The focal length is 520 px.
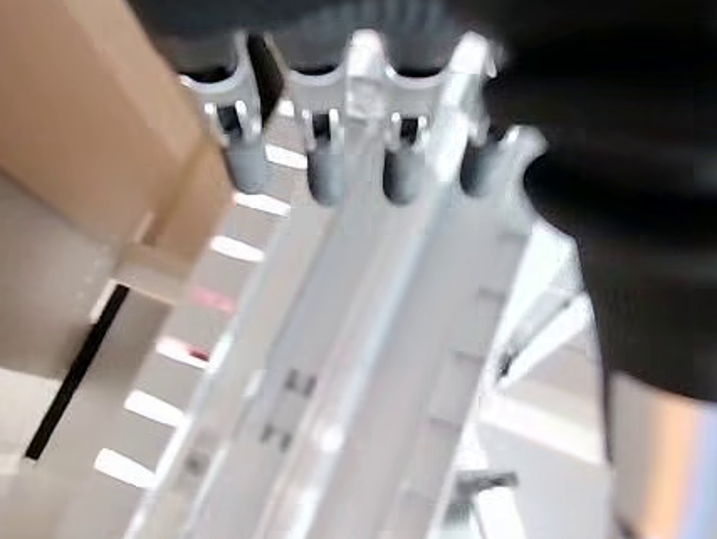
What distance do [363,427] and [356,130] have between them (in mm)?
149

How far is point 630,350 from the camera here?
0.072 m

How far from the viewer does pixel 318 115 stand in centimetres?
14.8

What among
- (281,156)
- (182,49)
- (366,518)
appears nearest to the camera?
(182,49)

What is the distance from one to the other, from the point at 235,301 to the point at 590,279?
8.22 inches

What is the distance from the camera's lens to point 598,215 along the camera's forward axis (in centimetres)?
6.4

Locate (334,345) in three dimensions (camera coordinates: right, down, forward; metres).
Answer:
(-0.010, 0.033, 0.222)

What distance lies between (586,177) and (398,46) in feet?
0.192

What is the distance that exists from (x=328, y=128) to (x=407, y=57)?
0.127ft

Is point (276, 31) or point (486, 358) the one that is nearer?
point (276, 31)

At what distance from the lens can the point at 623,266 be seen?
0.064 meters

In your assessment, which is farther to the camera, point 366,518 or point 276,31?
point 366,518

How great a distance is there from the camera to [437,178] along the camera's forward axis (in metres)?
0.255

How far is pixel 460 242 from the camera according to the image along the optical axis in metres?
0.244

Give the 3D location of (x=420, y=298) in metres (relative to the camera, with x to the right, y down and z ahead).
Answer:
(0.028, 0.013, 0.236)

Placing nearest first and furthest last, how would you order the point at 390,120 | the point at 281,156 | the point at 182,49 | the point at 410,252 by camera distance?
the point at 182,49, the point at 390,120, the point at 410,252, the point at 281,156

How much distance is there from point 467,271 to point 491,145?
90mm

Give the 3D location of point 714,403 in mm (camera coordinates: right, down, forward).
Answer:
(48, 18, 67)

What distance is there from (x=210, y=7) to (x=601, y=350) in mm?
75

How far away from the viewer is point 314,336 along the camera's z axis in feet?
0.766

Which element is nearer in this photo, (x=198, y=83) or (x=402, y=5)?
(x=402, y=5)

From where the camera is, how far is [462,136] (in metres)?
0.262

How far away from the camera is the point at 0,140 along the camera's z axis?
28.08 inches
